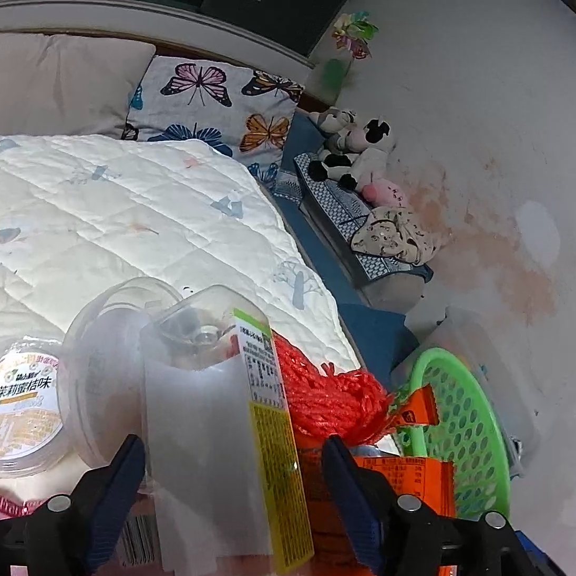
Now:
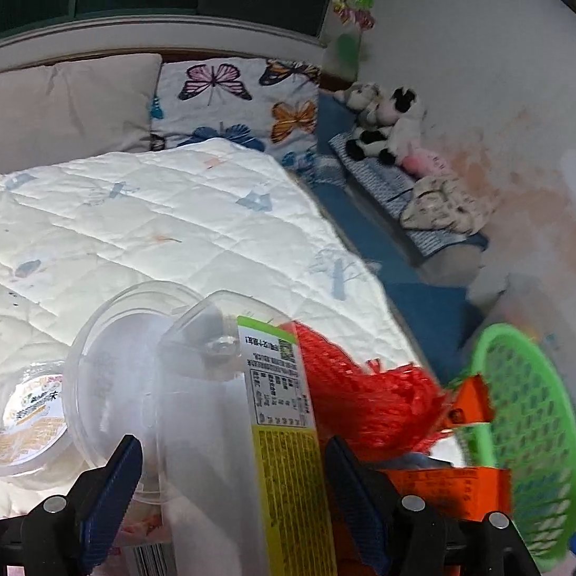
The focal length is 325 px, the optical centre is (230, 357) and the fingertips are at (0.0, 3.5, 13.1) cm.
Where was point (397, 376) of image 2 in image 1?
[348, 378]
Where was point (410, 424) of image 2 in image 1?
[361, 419]
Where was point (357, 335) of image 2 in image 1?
[312, 341]
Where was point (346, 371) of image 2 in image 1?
[304, 370]
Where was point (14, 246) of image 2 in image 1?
out of view
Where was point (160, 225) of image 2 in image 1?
[138, 214]
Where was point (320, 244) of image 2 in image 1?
[282, 255]
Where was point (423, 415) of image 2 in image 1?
[373, 413]
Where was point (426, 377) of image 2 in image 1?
[374, 381]
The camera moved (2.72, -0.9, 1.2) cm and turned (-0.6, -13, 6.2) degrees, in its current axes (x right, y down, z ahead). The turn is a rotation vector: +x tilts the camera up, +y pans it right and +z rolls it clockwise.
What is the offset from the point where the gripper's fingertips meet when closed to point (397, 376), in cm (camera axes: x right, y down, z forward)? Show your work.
Same point in image 1: (348, 378)
Lens distortion: too large to triangulate
Estimated depth: about 15.6 cm
Right of the camera: about 8.9 cm
Down from the camera: about 1.0 cm
From the fingertips = (right, down, depth) - fingertips = (8.9, 1.0, 15.6) - (0.0, 3.5, 13.1) = (8.9, -2.5, 2.5) cm
Would closing now pinch that exact spot? no
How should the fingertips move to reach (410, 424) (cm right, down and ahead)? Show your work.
Same point in image 1: (361, 419)
Lens distortion: too large to triangulate
Estimated depth: about 14.0 cm
Right of the camera: about 8.8 cm
Down from the camera: about 3.3 cm
From the fingertips = (right, down, depth) - fingertips = (8.8, 3.3, 14.0) - (0.0, 3.5, 13.1) = (8.8, -0.2, 0.9) cm
Would closing now pinch that exact spot? no
